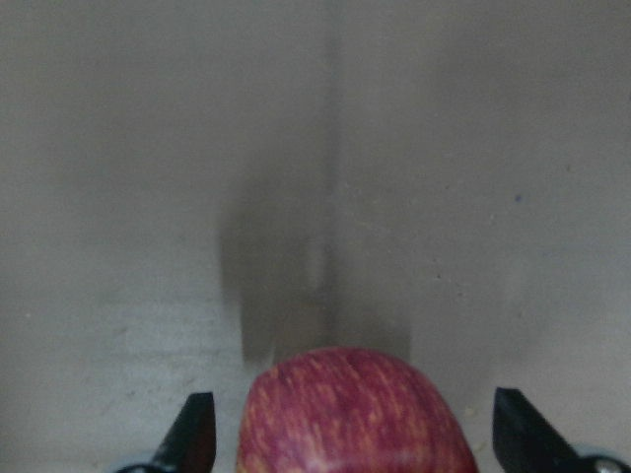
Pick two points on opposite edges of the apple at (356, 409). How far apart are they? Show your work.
Actual span: about 5.5 cm
Opposite edges: (244, 409), (449, 409)
Apparent span = 449 - 244 = 205 px
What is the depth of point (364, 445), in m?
0.103
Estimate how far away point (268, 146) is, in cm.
15.1
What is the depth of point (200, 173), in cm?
15.2
